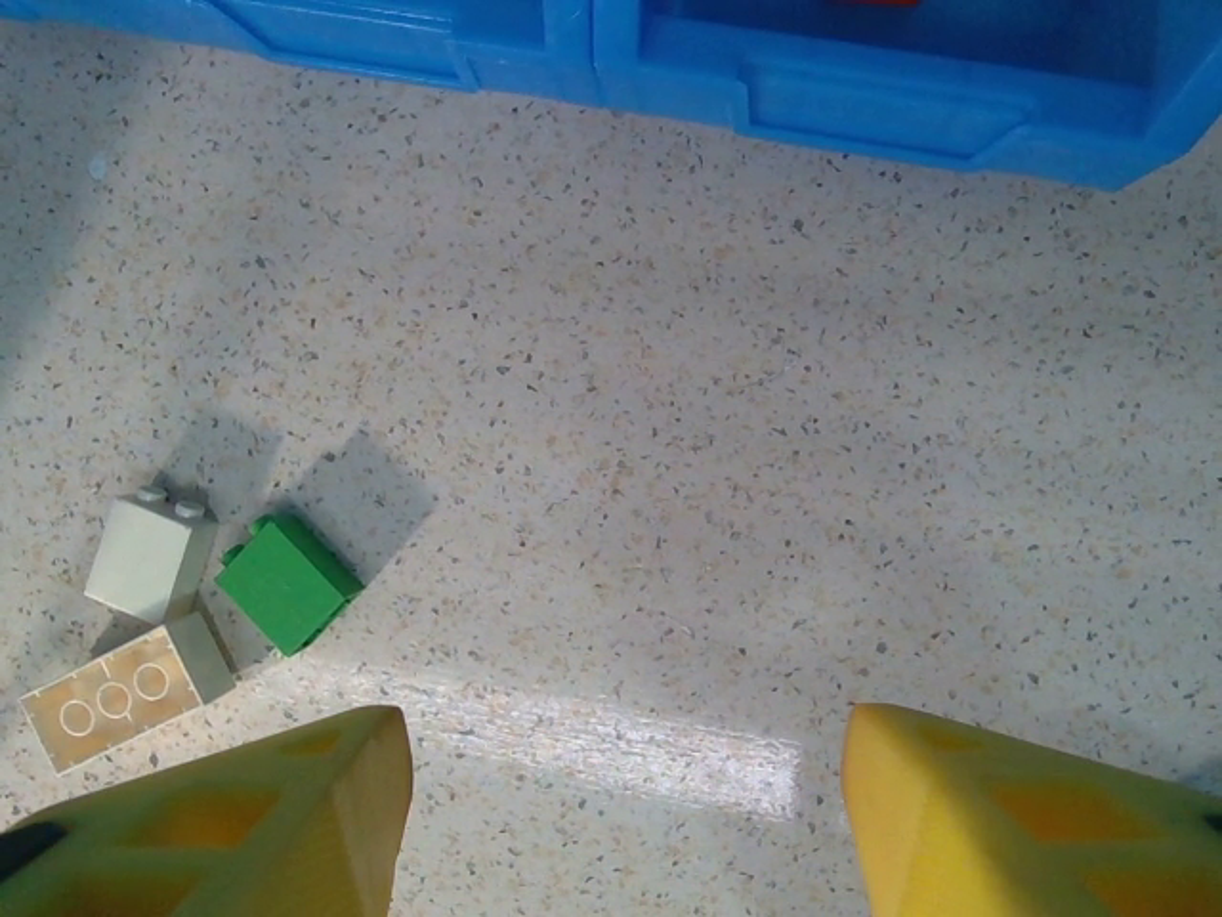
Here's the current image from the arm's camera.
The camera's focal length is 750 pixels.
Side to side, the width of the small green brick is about 1.5 in.
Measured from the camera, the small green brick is 10.1 in away.
